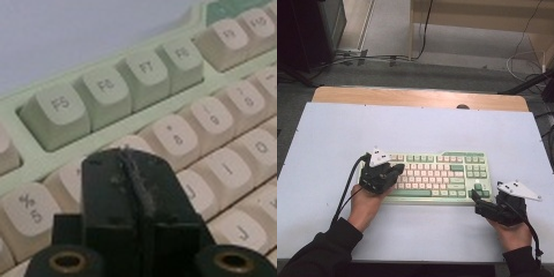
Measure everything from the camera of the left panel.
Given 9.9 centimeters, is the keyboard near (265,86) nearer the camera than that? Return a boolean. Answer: false
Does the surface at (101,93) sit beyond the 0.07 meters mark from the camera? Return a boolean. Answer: true
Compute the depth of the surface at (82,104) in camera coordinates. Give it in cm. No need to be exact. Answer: It's roughly 15 centimeters from the lens.
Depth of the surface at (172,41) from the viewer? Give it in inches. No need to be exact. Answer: Maybe 7 inches.
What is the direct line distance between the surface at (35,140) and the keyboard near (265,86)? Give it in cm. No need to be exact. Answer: 9 centimeters or so.
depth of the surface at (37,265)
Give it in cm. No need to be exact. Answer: Around 7 centimeters.
